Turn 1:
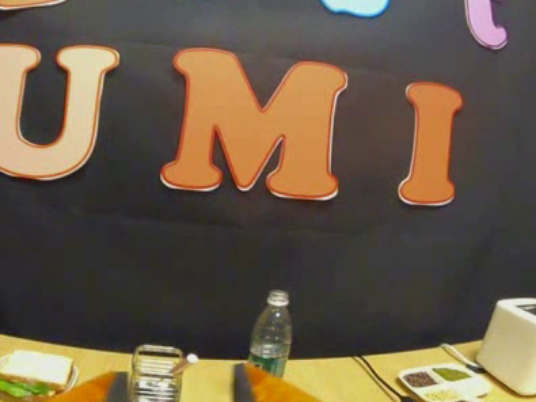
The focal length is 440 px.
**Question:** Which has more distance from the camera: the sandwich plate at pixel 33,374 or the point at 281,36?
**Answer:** point at 281,36

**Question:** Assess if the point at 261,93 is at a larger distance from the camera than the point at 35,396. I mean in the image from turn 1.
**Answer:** yes

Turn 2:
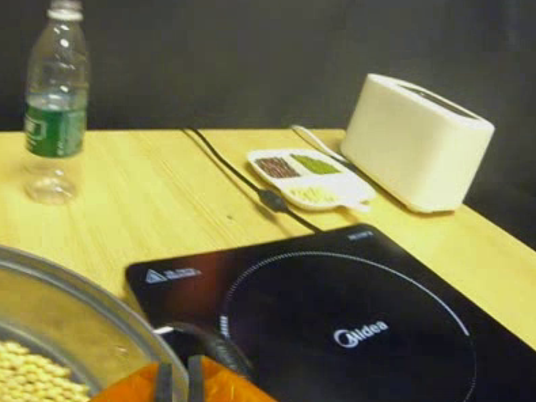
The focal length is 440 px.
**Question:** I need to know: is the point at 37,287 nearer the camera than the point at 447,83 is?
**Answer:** yes

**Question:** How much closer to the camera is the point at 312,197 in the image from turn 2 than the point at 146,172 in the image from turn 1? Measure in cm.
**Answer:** 29.7

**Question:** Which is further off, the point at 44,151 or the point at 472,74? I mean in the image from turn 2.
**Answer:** point at 472,74

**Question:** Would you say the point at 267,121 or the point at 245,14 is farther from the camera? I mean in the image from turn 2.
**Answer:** point at 267,121

